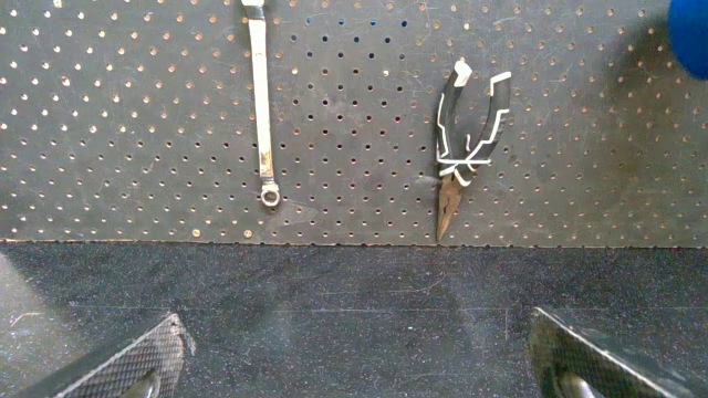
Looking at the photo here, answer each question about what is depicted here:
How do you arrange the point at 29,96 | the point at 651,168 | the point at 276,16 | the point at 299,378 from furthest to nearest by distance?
the point at 651,168 > the point at 29,96 > the point at 276,16 > the point at 299,378

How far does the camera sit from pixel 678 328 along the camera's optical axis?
291mm

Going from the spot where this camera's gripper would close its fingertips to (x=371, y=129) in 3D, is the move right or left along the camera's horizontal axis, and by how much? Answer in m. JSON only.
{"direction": "right", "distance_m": 0.022}

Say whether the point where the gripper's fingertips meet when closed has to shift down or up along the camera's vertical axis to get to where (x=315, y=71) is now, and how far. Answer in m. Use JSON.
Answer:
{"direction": "up", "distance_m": 0.146}

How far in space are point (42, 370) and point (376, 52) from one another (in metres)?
0.343

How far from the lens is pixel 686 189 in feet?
1.153

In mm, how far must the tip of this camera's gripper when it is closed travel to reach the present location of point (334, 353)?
185

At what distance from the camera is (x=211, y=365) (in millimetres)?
254

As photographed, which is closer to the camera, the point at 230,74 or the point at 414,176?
the point at 230,74

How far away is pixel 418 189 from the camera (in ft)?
1.150

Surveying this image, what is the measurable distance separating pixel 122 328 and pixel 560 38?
42.6 cm

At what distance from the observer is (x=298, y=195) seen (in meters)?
0.352

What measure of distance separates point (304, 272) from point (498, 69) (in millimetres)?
250

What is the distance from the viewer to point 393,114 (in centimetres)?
32.1

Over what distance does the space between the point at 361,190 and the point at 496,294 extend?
0.155m

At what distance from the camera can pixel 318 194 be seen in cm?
35.2

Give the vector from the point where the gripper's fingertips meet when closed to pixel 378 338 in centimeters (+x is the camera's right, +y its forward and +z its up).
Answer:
(2.5, 18.0, -7.1)

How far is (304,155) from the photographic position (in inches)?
13.22

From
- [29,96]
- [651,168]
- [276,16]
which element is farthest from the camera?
[651,168]

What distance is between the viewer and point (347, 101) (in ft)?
1.035

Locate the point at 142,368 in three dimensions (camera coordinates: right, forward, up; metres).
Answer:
(-0.047, 0.082, -0.039)

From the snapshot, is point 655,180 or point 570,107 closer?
point 570,107

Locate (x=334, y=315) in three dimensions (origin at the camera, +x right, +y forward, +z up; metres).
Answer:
(-0.009, 0.295, -0.095)

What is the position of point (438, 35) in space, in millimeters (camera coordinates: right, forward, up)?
(76, 295, 136)

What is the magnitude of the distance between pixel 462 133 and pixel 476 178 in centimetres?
4.8

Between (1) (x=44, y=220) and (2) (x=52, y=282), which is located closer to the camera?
(2) (x=52, y=282)

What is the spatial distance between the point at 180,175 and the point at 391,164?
20.1 cm
